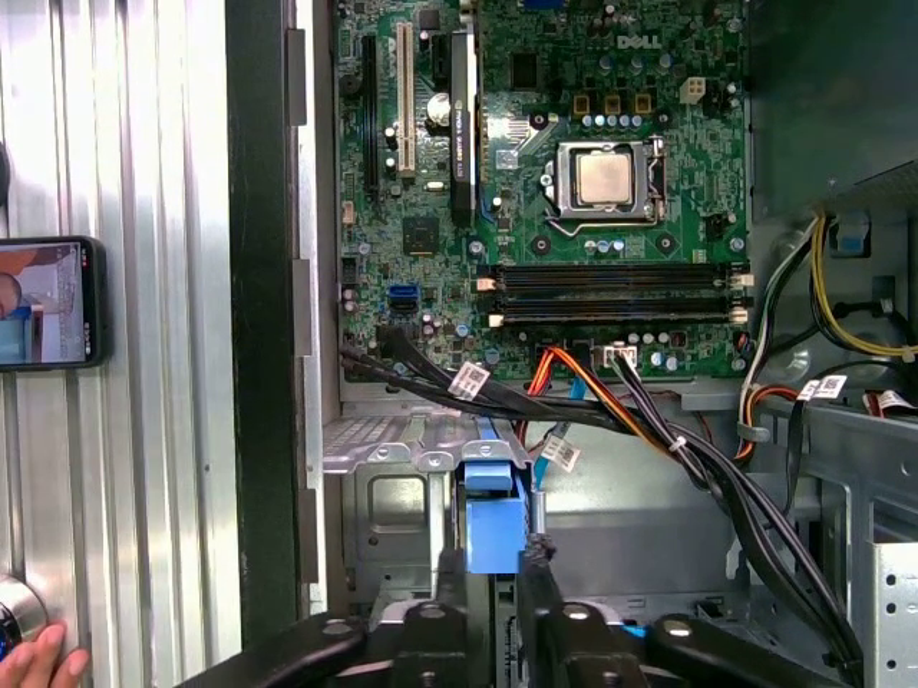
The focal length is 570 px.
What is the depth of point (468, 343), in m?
0.334
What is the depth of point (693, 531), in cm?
35.9
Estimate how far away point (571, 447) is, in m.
0.297
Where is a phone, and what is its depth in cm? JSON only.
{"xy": [52, 275], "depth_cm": 33.8}
